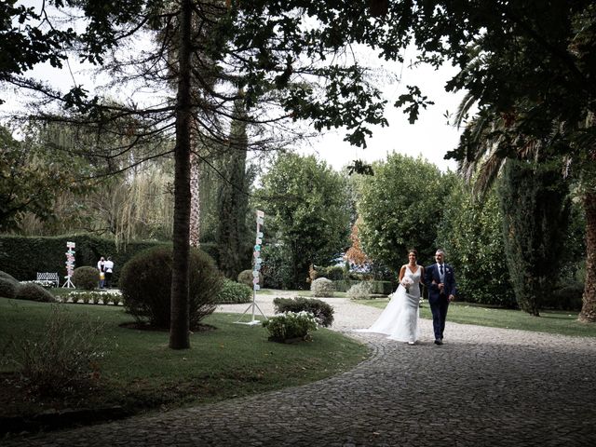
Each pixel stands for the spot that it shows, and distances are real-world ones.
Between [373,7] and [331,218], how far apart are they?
4020cm

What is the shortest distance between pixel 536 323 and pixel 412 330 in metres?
8.06

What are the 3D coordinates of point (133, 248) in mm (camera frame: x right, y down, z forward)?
(-11440, 1718, 35656)

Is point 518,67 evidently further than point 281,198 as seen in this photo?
No

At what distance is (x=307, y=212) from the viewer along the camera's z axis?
42812 mm

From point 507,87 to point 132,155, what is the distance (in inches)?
309

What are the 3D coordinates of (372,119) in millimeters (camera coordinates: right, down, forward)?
(1052, -1457, 7188)

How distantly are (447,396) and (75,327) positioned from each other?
627 cm

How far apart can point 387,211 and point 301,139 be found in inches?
1078

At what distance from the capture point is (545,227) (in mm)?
19875

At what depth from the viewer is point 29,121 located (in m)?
8.29

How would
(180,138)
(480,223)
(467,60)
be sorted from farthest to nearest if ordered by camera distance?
1. (480,223)
2. (180,138)
3. (467,60)

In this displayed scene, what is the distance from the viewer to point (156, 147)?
10133 mm

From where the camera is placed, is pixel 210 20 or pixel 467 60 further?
pixel 210 20

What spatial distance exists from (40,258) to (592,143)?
106ft

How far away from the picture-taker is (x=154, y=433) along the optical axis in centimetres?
496

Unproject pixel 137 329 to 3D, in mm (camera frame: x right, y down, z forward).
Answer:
(-3378, 2223, 10773)

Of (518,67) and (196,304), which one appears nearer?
(518,67)

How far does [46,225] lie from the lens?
9703 mm

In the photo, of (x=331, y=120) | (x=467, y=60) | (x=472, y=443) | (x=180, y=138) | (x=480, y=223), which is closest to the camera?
(x=472, y=443)

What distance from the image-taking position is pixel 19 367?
20.1ft

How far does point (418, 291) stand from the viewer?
12492mm

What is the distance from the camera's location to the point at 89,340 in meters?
6.96
